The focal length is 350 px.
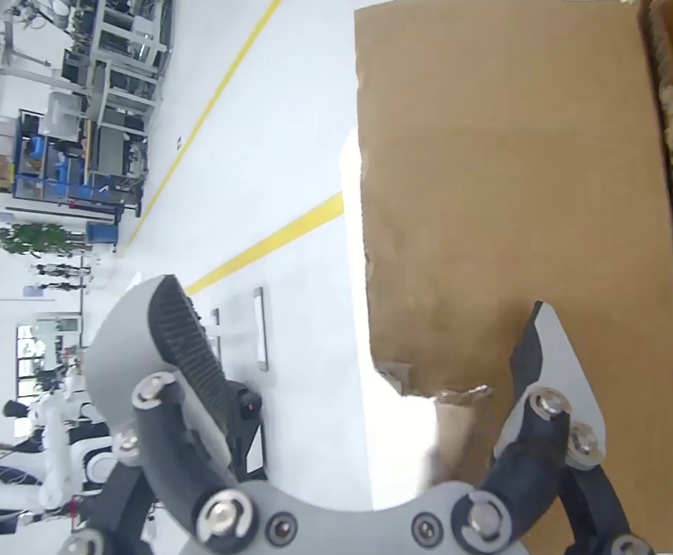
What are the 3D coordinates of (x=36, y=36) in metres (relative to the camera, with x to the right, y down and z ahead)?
(-3.525, -2.827, 3.939)

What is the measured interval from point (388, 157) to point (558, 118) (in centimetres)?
6.5

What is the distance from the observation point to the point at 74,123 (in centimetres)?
429.1

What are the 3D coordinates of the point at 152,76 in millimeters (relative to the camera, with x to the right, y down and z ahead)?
(-2084, -2268, 3939)

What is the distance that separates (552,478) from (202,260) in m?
2.93

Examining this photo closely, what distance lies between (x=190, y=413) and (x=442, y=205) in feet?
0.34

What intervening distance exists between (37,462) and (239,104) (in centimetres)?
220.0

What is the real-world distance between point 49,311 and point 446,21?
773.5 cm

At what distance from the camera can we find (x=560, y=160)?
0.393 ft

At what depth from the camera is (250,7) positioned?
2.26 m

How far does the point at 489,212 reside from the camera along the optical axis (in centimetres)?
12.0

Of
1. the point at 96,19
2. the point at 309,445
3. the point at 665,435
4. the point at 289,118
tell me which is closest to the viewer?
the point at 665,435

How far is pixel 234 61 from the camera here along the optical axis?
7.902 feet

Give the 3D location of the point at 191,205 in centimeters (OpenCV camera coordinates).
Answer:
(-124.7, -61.5, 301.6)

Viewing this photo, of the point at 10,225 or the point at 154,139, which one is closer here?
the point at 154,139

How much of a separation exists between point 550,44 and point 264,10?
2569mm

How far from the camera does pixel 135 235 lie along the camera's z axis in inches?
183.86

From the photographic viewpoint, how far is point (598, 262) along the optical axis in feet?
0.38

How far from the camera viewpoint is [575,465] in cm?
7.4

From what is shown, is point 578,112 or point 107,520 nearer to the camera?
point 107,520

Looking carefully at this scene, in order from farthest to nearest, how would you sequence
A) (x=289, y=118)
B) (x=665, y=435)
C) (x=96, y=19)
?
(x=96, y=19)
(x=289, y=118)
(x=665, y=435)

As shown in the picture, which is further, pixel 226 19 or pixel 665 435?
pixel 226 19

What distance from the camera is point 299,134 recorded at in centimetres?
176.4
